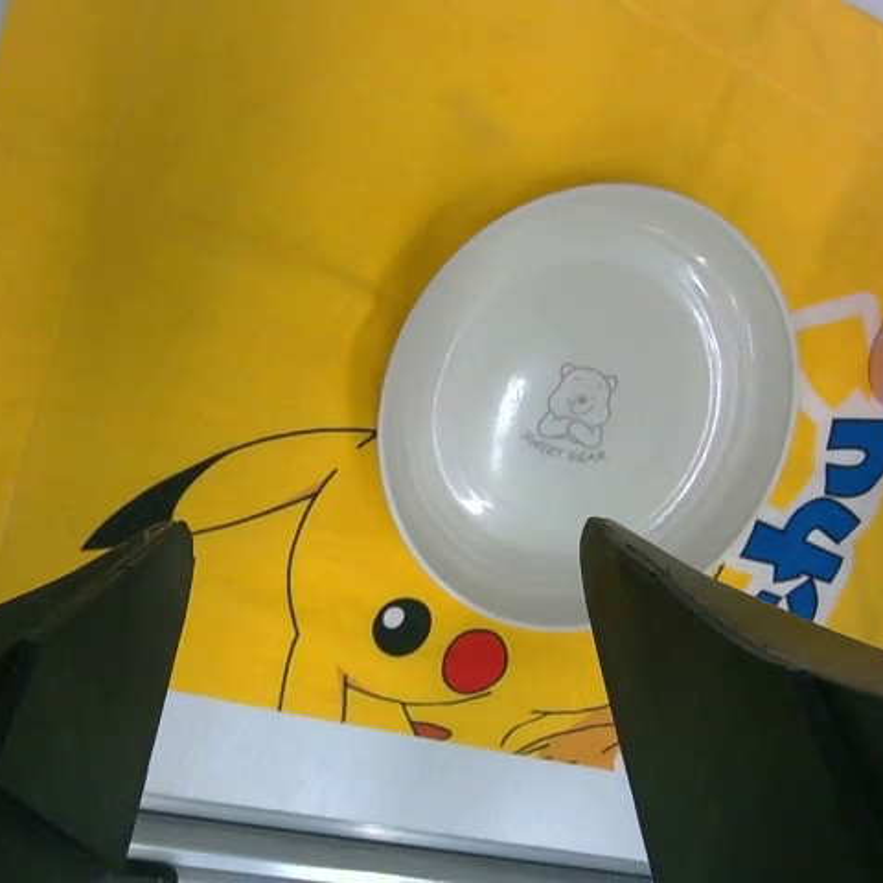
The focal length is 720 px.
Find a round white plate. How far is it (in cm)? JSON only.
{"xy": [593, 363], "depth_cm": 32.7}
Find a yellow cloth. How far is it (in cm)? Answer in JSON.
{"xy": [219, 192], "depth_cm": 27.9}
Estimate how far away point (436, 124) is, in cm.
28.8
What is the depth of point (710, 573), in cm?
37.5
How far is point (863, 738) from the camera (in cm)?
6.0
